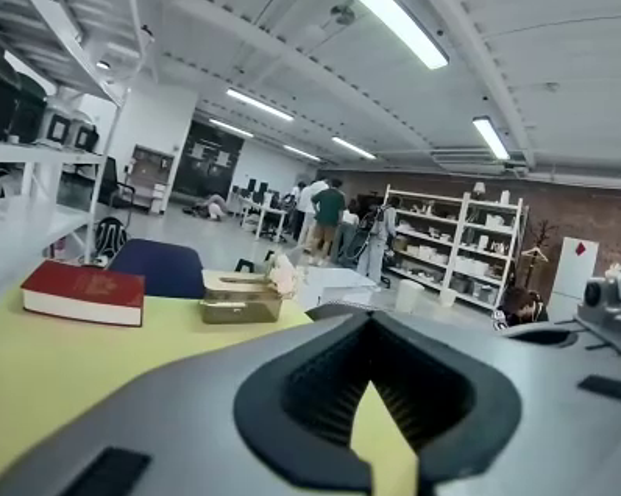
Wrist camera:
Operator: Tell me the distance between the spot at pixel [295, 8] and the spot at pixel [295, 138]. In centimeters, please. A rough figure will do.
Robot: A straight line from the spot at pixel [295, 8] to the spot at pixel [295, 138] would be 374 cm long.
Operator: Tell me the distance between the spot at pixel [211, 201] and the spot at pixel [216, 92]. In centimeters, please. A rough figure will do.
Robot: A straight line from the spot at pixel [211, 201] to the spot at pixel [216, 92] would be 254 cm long.
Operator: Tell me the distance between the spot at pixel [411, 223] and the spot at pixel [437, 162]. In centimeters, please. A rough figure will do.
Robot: A straight line from the spot at pixel [411, 223] to the spot at pixel [437, 162] would be 143 cm long.
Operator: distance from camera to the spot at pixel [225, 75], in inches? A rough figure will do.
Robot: From where the picture was taken, the spot at pixel [225, 75] is about 140 in away.
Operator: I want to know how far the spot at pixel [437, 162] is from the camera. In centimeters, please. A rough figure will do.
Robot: From the lens, the spot at pixel [437, 162] is about 411 cm away.
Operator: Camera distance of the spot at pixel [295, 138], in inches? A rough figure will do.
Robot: Seen from the camera, the spot at pixel [295, 138] lies at a depth of 210 in.
